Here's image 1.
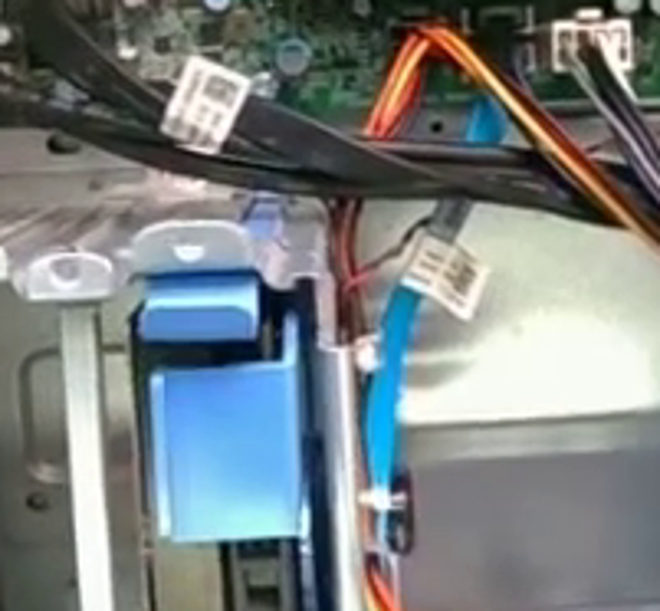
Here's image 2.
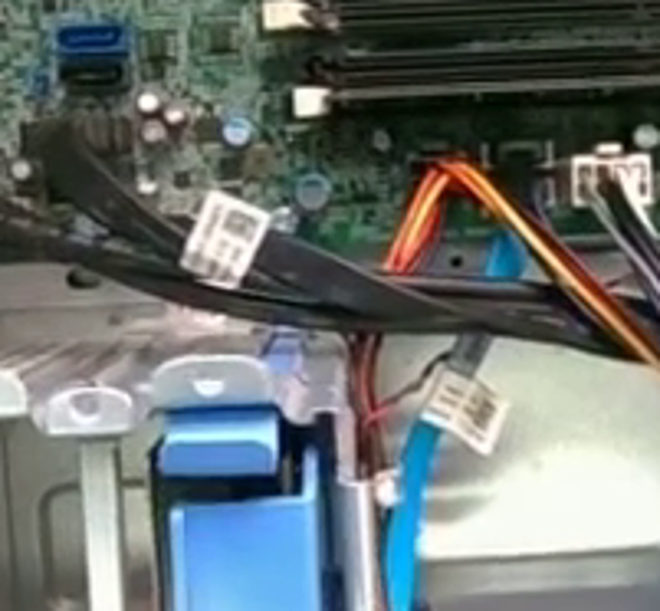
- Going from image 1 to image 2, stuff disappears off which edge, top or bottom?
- bottom
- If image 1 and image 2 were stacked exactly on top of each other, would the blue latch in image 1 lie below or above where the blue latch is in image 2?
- above
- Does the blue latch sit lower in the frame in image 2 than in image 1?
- yes
